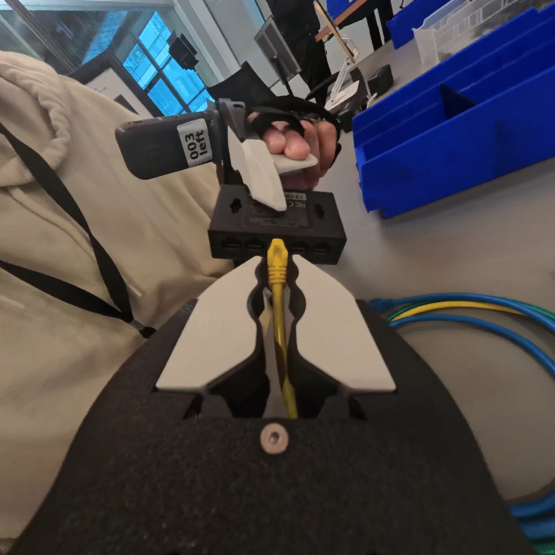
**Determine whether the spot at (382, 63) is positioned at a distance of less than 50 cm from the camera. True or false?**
false

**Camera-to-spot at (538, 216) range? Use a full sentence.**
The camera sees the spot at (538, 216) at a depth of 23.5 cm.

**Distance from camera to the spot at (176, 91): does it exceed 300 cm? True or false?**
true

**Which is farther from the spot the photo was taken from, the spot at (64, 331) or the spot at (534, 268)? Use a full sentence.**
In this photo, of the spot at (64, 331) and the spot at (534, 268), the more distant one is the spot at (64, 331).

